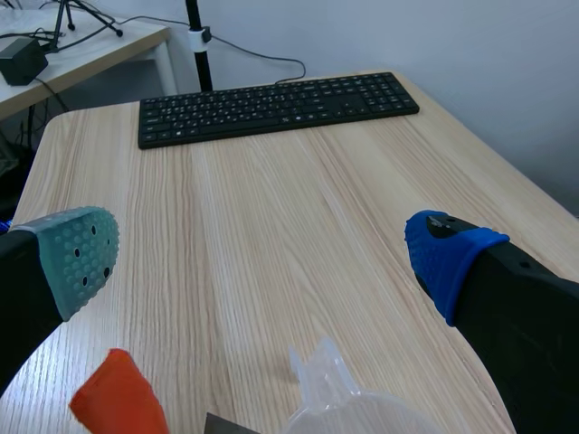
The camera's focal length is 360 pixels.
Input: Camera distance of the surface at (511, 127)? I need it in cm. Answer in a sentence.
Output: The scene depth at the surface at (511, 127) is 64.2 cm.
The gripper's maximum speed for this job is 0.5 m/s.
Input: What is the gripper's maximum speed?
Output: 0.5 m/s
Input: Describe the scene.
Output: A light wood-grain table stands near a plain pale wall, with a black keyboard lying near its far edge. A clear plastic item and an orange-red object are at the bottom of the view, and two dark gripper fingers with teal and blue covers reach in from the sides. Another table with cables and a small black tripod is at the upper left.
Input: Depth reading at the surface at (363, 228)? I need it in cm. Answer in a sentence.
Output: The surface at (363, 228) has a depth from the camera of 38.1 cm.
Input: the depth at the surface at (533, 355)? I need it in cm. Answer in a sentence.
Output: The distance between the lens and the surface at (533, 355) is 6.9 cm.
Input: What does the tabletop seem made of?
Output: Wood or wood-look laminate
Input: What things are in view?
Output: Keyboard, table, clear plastic item, orange-red object, gripper fingers, cables, black stand
